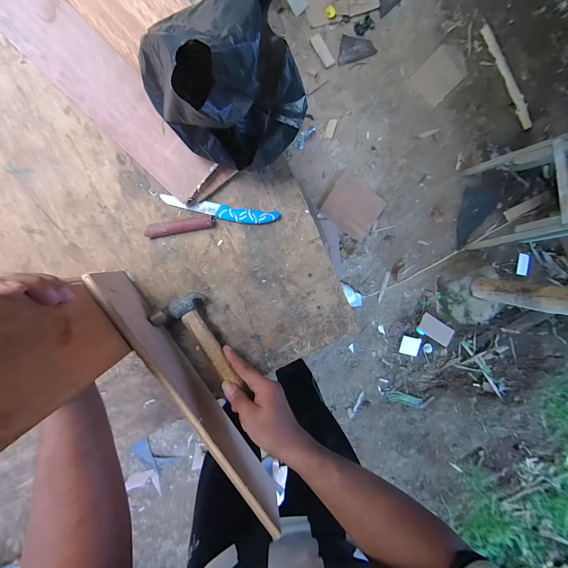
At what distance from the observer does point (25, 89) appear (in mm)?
369

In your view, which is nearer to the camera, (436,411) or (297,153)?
(297,153)

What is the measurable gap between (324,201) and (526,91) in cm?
110.8

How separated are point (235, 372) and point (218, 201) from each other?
26.8cm

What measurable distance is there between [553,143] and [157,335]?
1374 millimetres

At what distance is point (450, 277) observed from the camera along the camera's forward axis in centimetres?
127.2

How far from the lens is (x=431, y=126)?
1.224 metres

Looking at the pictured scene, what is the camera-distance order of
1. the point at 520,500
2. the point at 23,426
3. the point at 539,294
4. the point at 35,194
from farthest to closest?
the point at 520,500
the point at 539,294
the point at 35,194
the point at 23,426

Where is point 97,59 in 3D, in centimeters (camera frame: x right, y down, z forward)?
(-25.7, -30.9, 35.5)

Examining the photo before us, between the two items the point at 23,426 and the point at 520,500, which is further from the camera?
the point at 520,500

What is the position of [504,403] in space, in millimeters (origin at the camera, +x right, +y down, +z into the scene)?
(1103, 595, 1398)

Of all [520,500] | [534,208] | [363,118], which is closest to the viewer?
[363,118]

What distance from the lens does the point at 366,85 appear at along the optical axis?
3.840 feet

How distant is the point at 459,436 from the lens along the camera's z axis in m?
1.376

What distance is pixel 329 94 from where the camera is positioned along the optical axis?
116.6 centimetres

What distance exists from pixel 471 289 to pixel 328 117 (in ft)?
3.225

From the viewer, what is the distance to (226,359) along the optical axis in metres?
0.408

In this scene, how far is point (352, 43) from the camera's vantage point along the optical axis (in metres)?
1.157

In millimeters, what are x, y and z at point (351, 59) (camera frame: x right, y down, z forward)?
(295, -989, 1162)

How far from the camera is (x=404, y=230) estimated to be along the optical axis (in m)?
1.263

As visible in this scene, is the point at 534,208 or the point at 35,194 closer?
the point at 35,194

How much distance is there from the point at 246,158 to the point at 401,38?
1.340 metres

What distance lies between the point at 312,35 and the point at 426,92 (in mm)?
561
